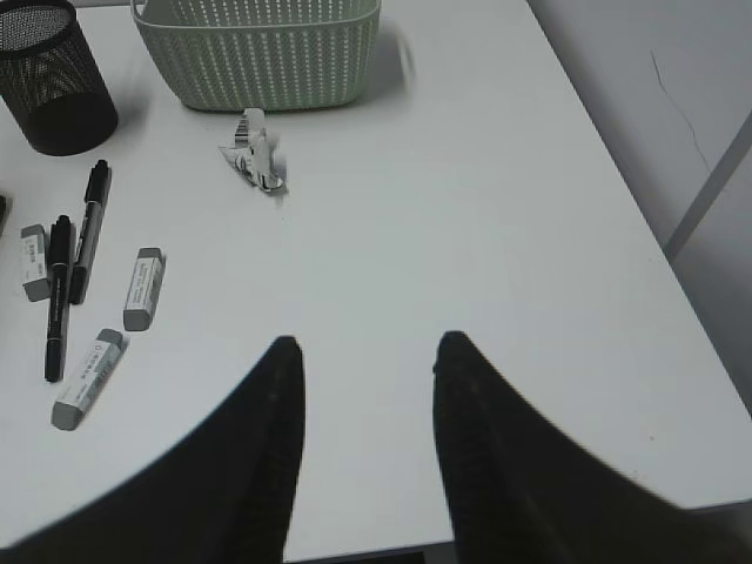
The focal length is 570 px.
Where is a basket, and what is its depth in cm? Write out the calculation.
Position in the image: (260, 53)
Edges: (152, 56), (371, 56)
Span in the image = 371 - 152 = 219 px
True span ≈ 17.5 cm
Depth = focal length · true span / span in the image = 570 · 17.5 / 219 = 45.5 cm
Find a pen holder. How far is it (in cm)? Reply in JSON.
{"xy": [53, 76], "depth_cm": 42.5}
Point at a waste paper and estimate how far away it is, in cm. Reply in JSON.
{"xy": [260, 159], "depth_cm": 44.1}
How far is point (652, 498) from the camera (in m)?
0.067
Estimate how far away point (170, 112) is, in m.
0.507
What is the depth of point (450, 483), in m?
0.107
